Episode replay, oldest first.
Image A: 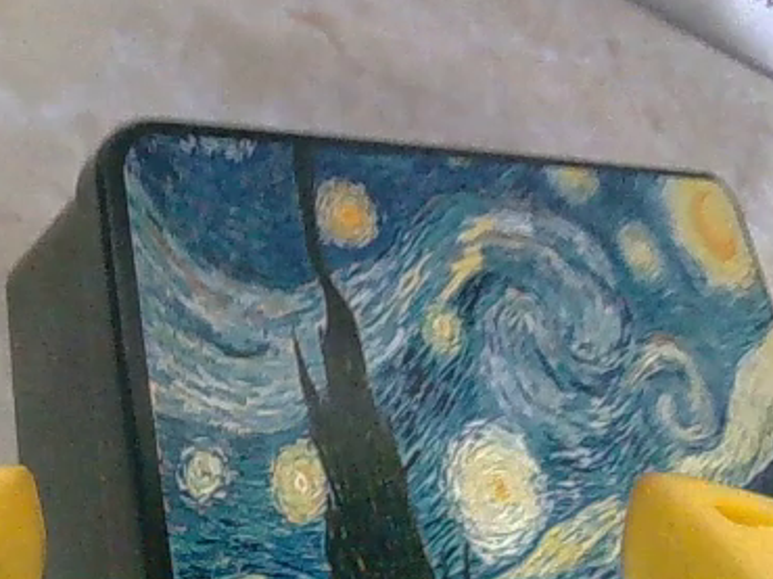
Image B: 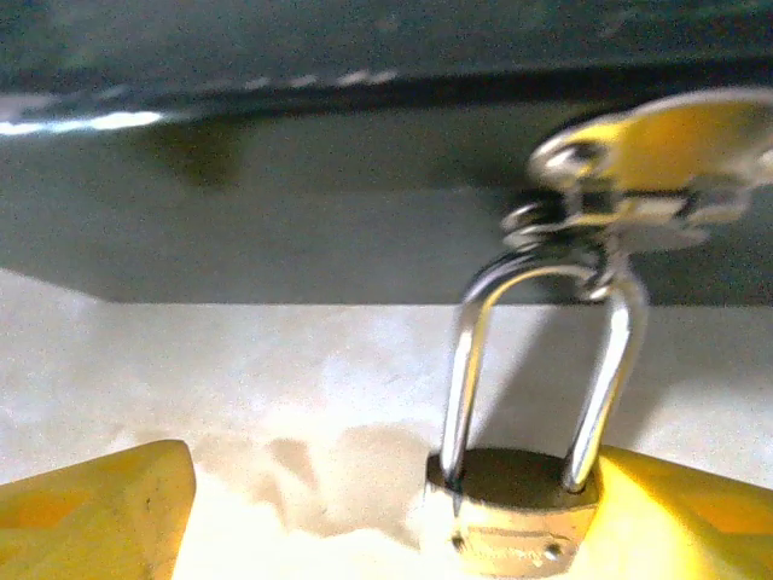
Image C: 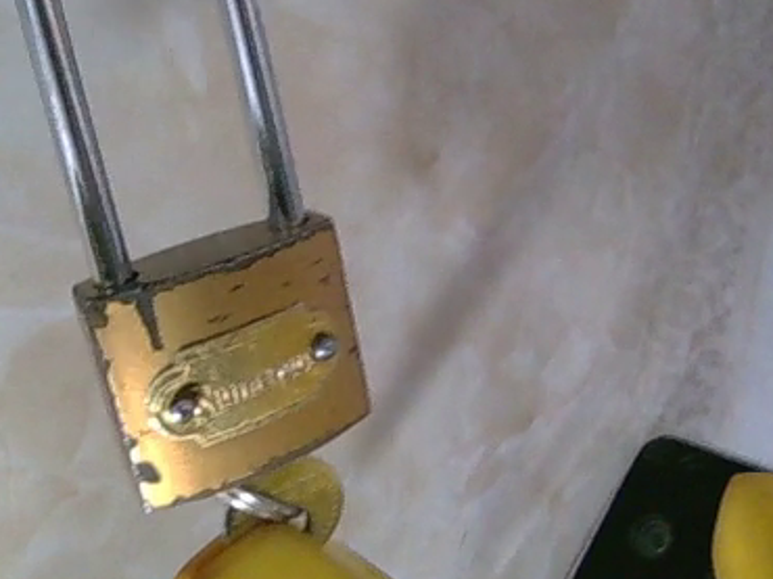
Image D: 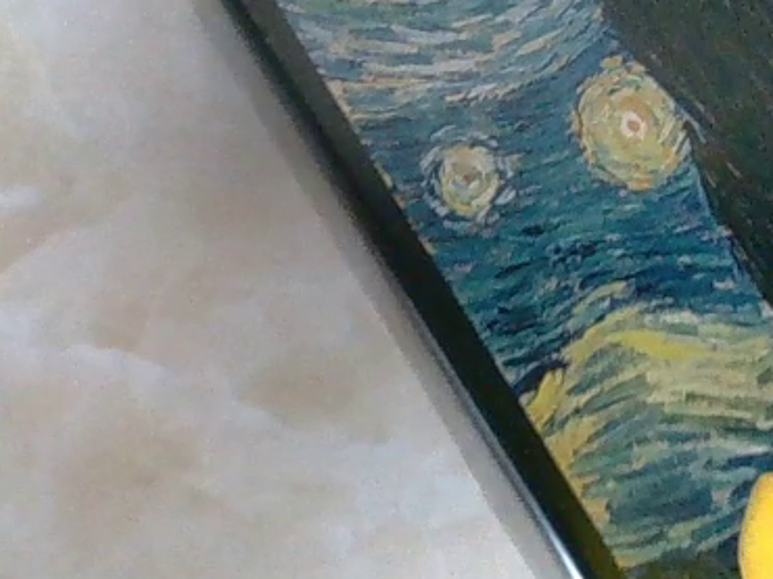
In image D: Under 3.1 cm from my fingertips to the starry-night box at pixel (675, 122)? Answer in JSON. {"result": false}
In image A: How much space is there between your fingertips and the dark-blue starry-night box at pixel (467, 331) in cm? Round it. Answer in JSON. {"result_cm": 12}
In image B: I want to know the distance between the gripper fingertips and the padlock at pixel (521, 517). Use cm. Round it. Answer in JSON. {"result_cm": 3}
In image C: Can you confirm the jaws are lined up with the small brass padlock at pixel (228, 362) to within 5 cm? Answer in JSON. {"result": true}
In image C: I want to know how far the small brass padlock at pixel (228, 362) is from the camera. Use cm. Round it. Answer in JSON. {"result_cm": 9}
